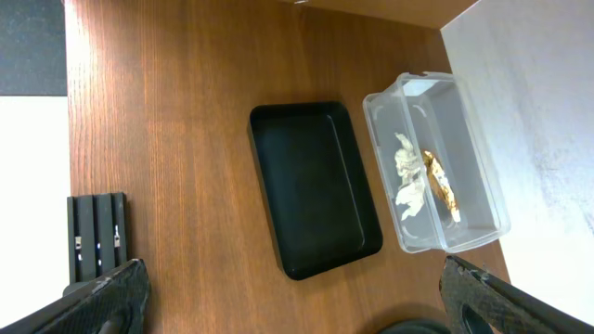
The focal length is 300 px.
Is the black tray at (312, 172) sitting left or right of the fingertips? Answer: right
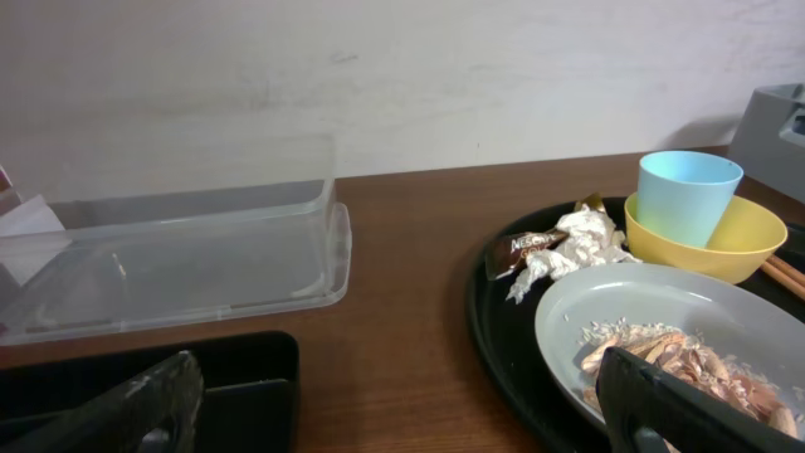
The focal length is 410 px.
Is the black tray at (498, 318) sitting left or right of the fingertips? Answer: right
